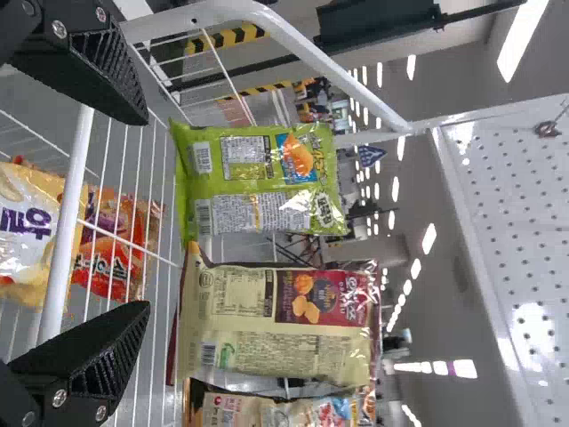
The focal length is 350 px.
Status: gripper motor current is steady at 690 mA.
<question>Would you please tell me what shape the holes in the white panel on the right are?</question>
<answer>The holes look small and round.</answer>
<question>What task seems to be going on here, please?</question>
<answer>Picking or stocking snack bags</answer>
<question>what's the real distance the green bag seen at x=259, y=177 to the surface at x=362, y=306
Round it. Say it as you would aloud.</question>
<answer>twenty centimetres</answer>
<question>Camera-to-surface at x=362, y=306 range? Round it. Say it as you would aloud.</question>
<answer>forty-two centimetres</answer>
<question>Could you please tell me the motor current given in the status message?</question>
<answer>690 mA</answer>
<question>How much farther off is the green bag seen at x=259, y=177 than the cream-and-maroon bag seen at x=276, y=306? Round it. Say it as you would aloud.</question>
<answer>seven centimetres</answer>
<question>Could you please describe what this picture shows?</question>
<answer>A sideways view from a gripper with black fingers shows several colorful snack bags on a white wire rack, with a large room lit by ceiling lights behind it.</answer>
